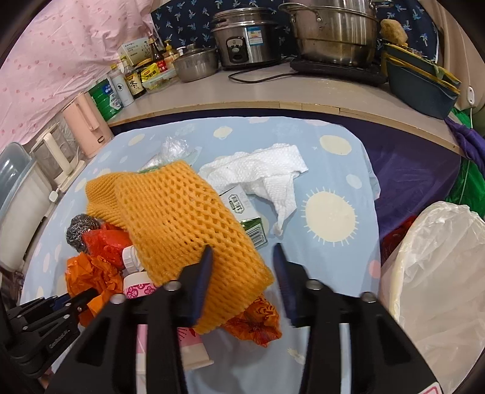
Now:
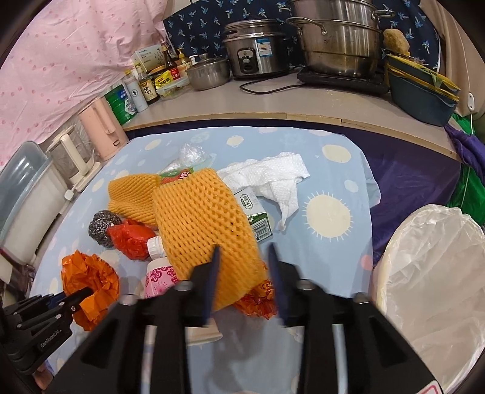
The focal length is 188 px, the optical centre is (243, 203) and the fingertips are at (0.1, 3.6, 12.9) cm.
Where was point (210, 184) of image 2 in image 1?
[190, 179]
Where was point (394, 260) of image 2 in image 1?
[406, 265]
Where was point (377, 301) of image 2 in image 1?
[389, 308]
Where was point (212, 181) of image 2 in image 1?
[192, 176]
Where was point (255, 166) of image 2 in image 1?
[246, 159]
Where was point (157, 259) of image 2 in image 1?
[133, 274]
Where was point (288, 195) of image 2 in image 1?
[284, 193]
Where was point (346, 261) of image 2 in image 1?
[352, 268]
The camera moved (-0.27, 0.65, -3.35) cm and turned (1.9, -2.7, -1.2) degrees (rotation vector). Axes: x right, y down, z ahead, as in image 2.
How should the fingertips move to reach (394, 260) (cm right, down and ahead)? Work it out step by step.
Same point in image 1: (406, 265)
Lens distortion: too large to triangulate
Depth: about 13.8 cm
Right of the camera: about 15.3 cm
Down from the camera: about 5.7 cm
Offset = (right, down, depth) - fingertips = (15.3, 5.7, 13.8) - (0.1, 3.6, 12.9) = (15.2, 2.1, 0.9) cm
Between the fingers? no
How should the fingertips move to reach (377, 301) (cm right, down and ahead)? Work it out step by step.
Same point in image 1: (389, 308)
Lens distortion: too large to triangulate
Depth: about 11.8 cm
Right of the camera: about 11.9 cm
Down from the camera: about 8.7 cm
Offset = (right, down, depth) - fingertips = (11.9, 8.7, 11.8) - (0.1, 3.6, 12.9) = (11.8, 5.1, -1.1) cm
Between the fingers? no
